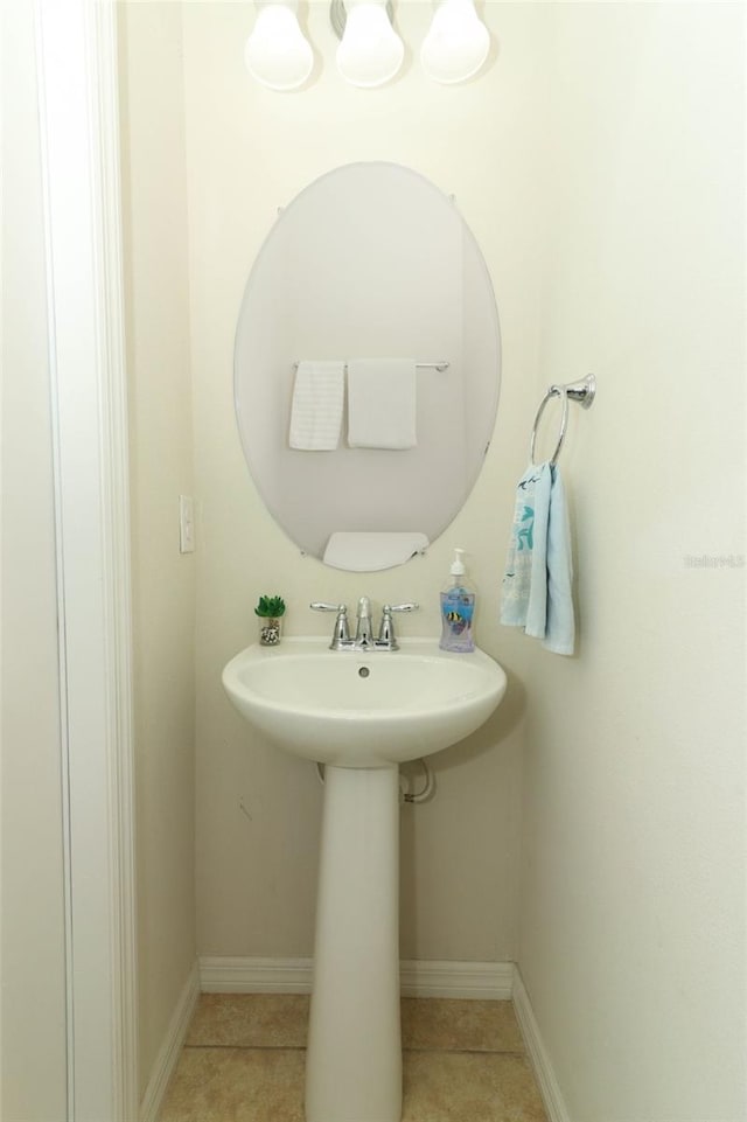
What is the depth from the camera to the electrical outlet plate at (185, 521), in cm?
131.4
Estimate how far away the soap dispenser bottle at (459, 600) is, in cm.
131.9
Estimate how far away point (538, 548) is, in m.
1.000
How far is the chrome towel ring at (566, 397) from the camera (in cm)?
102.1
